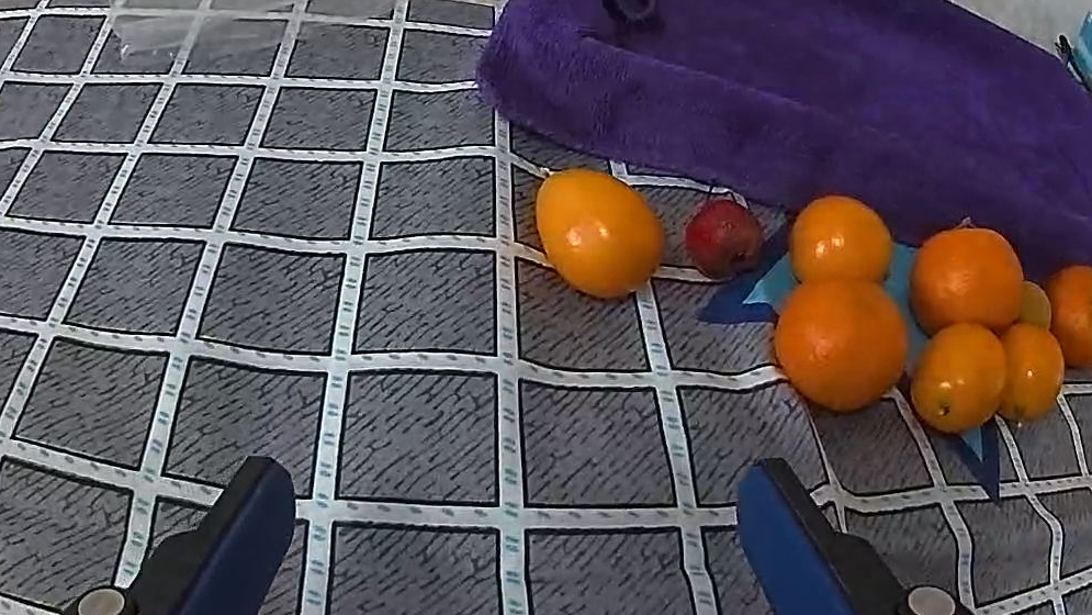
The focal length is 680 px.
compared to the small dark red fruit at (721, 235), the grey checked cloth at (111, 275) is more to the left in this shot.
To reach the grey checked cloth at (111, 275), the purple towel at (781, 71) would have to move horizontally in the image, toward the left.
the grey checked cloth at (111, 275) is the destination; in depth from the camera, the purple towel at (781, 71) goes closer
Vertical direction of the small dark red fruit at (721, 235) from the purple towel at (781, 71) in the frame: down
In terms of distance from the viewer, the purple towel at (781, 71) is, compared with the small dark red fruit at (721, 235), farther.
